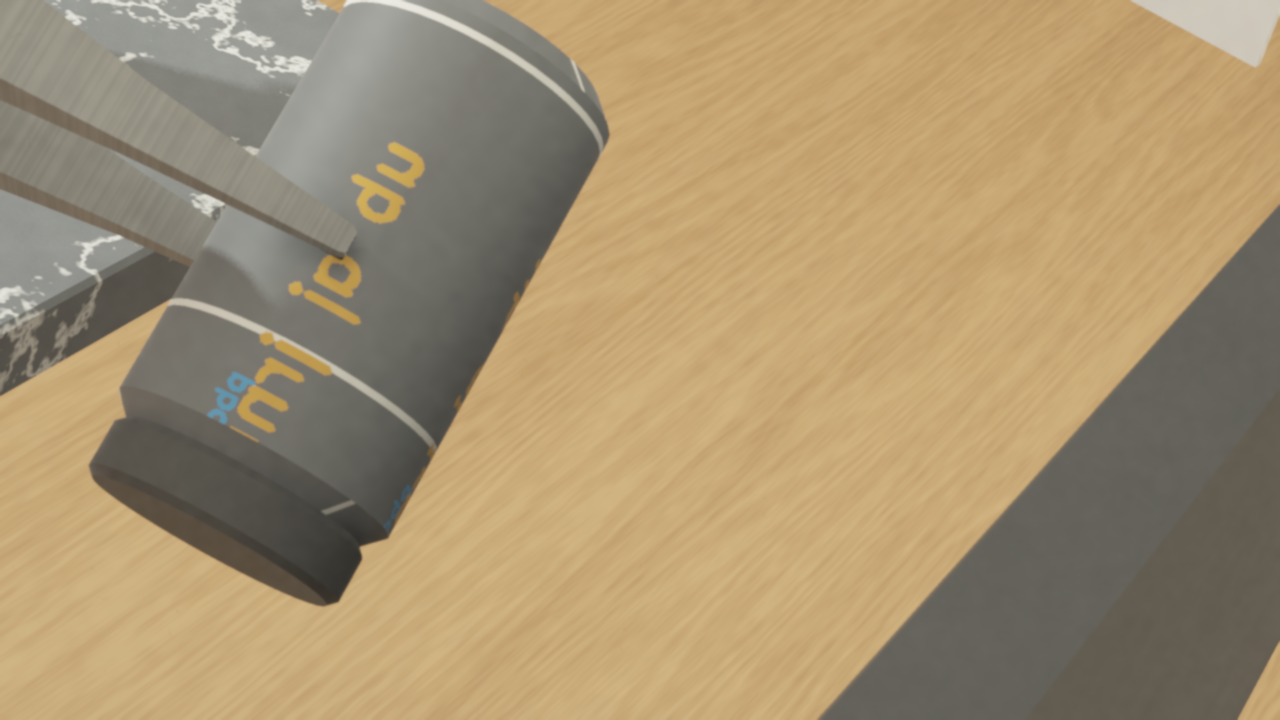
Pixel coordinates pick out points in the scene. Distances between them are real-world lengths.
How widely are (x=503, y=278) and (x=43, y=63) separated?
112 mm

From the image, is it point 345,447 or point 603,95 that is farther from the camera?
point 603,95

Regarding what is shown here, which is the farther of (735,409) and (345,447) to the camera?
(735,409)

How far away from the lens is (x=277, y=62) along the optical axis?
1.000 metres

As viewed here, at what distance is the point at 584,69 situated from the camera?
10.095 ft

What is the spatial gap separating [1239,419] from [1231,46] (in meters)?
0.641

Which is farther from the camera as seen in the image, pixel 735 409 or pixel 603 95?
pixel 603 95

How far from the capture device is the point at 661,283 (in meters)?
2.744

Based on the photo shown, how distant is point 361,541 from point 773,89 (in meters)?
2.597

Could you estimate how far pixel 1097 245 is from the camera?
121.09 inches

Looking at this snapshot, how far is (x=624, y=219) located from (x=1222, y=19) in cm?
181.5

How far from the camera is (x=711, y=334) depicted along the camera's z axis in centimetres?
269.1

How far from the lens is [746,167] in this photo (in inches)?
117.89

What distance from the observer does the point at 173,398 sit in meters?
0.582

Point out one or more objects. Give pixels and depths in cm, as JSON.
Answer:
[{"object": "jar", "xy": [377, 340], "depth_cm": 58.7}]

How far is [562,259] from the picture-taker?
2728 millimetres

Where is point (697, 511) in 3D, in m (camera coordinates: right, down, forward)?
(0.052, 0.136, 2.440)

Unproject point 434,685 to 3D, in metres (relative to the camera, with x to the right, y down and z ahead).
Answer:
(-0.163, 0.258, 2.148)
